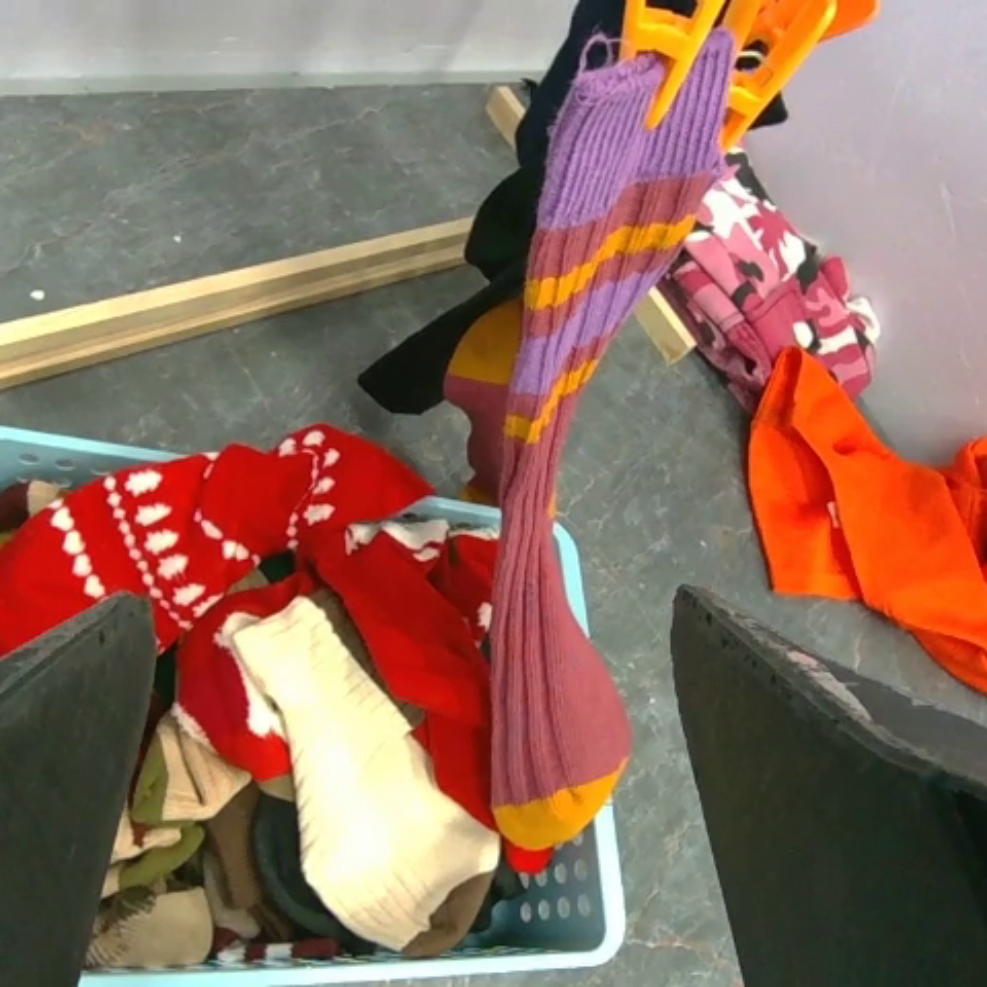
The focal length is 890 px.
Query: Relative to the hand, does the sock at (161, 533) fall on the left or right?
Options: right | left
Result: left
Query: left or right of the gripper, the basket at (556, 930)?
Options: right | left
Result: right
Query: Would the sock at (161, 533) remain out ahead of the end effector after it moves 8 in forward?
Options: Yes | No
Result: No
